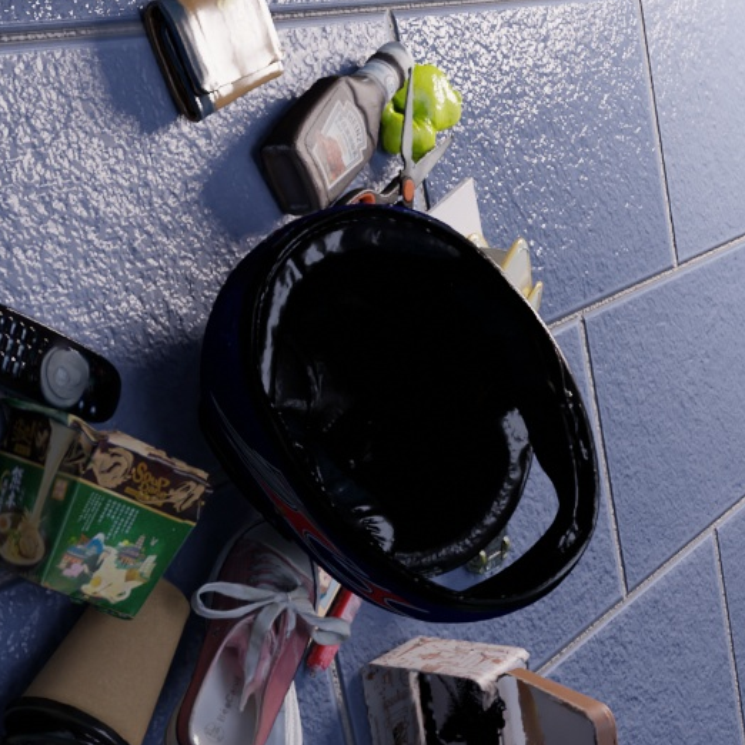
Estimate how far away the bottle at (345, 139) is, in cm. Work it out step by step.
Edge pixels: (404, 47), (274, 200)
Physical size ≈ 16.6 cm
Apparent size = √((404 − 274)² + (200 − 47)²) = 201 px
Focal length ≈ 1310 px
Distance from the camera = focal length × physical size ÷ apparent size = 1310 × 16.6 ÷ 201 = 108.2 cm
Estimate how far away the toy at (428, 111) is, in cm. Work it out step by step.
Edge pixels: (444, 72), (387, 153)
Physical size ≈ 8.8 cm
Apparent size = √((444 − 387)² + (153 − 72)²) = 99 px
Distance from the camera = focal length × physical size ÷ apparent size = 1310 × 8.8 ÷ 99 = 116.4 cm
